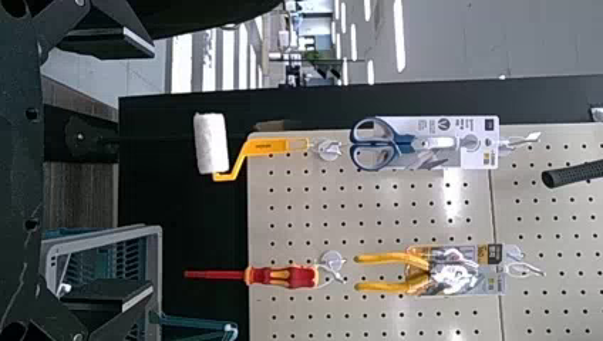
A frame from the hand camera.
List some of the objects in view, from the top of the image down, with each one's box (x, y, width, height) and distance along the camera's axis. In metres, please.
- yellow paint roller: [193, 114, 117, 68], 0.416 m
- blue scissors: [350, 118, 105, 54], 0.512 m
- beige pegboard: [492, 124, 111, 216], 0.481 m
- metal pegboard hook: [499, 132, 43, 24], 0.443 m
- metal pegboard hook: [310, 138, 33, 24], 0.507 m
- beige pegboard: [247, 148, 254, 192], 0.503 m
- black tube: [542, 159, 61, 30], 0.439 m
- metal pegboard hook: [503, 246, 43, 32], 0.478 m
- metal pegboard hook: [316, 250, 31, 38], 0.488 m
- yellow pliers: [354, 253, 75, 41], 0.406 m
- red screwdriver: [183, 266, 136, 24], 0.414 m

